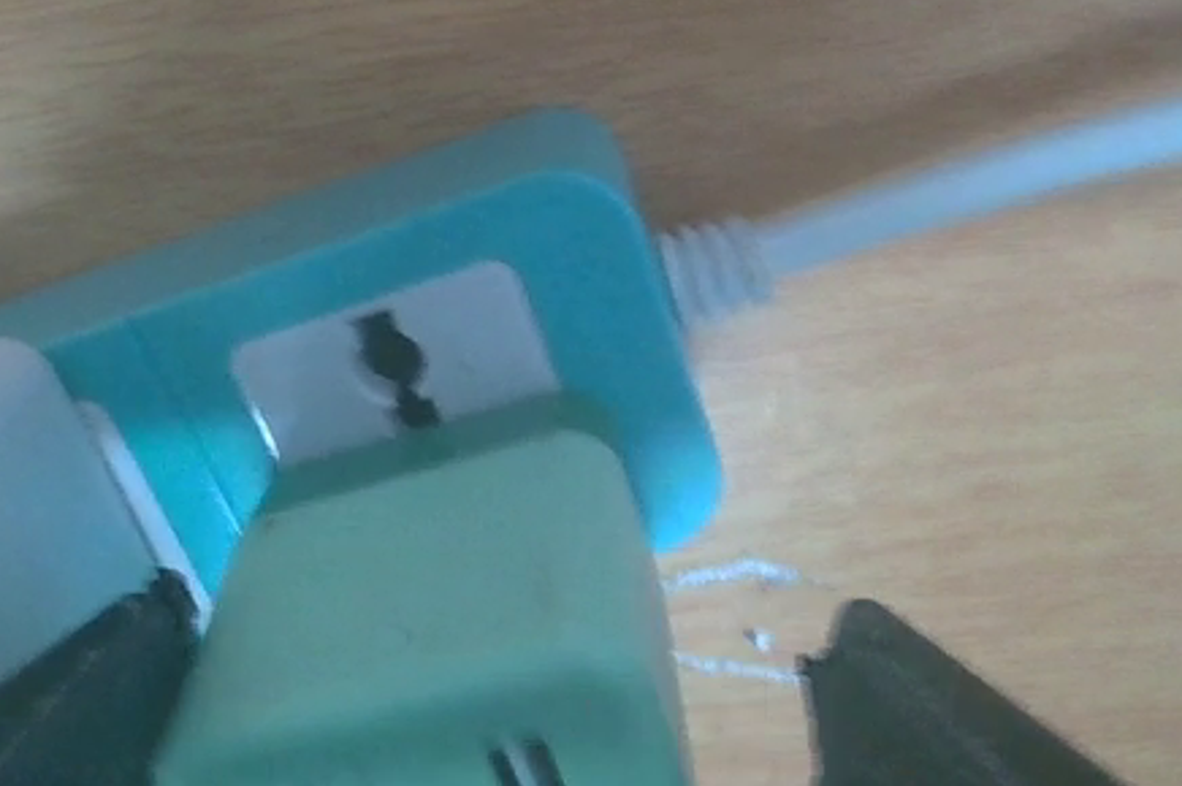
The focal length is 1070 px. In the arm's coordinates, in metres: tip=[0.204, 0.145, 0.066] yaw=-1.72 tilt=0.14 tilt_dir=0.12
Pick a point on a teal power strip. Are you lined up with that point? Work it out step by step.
Teal power strip: pixel (139, 334)
Where the gripper would land: (503, 657)
Offset right in the picture ≈ -0.040 m
Offset up in the picture ≈ 0.020 m
Picture right, in the arm's axes = (cos(yaw), sin(yaw)) = (cos(-1.72), sin(-1.72)) = (-0.149, -0.989)
Picture up, in the arm's axes = (-sin(yaw), cos(yaw)) = (0.989, -0.149)
Move = offset right × picture right + offset up × picture up = -0.040 × (-0.149, -0.989) + 0.020 × (0.989, -0.149) = (0.026, 0.037) m
Target = tip + move = (0.204, 0.145) + (0.026, 0.037) = (0.230, 0.182) m
Length of the move = √(0.026² + 0.037²) = 0.045 m
Lined up (within 0.02 m)? 0.045 ≥ 0.02, so no
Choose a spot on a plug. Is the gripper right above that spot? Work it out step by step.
Plug: pixel (429, 733)
Where the gripper would land: (503, 657)
Offset right in the picture ≈ -0.005 m
Offset up in the picture ≈ 0.006 m, after correcting for the viewing angle (in raw pixels, the point is below the landing spot)
Picture right, in the arm's axes = (cos(yaw), sin(yaw)) = (cos(-1.72), sin(-1.72)) = (-0.149, -0.989)
Picture up, in the arm's axes = (-sin(yaw), cos(yaw)) = (0.989, -0.149)
Move = offset right × picture right + offset up × picture up = -0.005 × (-0.149, -0.989) + 0.006 × (0.989, -0.149) = (0.007, 0.004) m
Target = tip + move = (0.204, 0.145) + (0.007, 0.004) = (0.211, 0.149) m
Length of the move = √(0.007² + 0.004²) = 0.008 m
Lined up (within 0.02 m)? 0.008 < 0.02, so yes
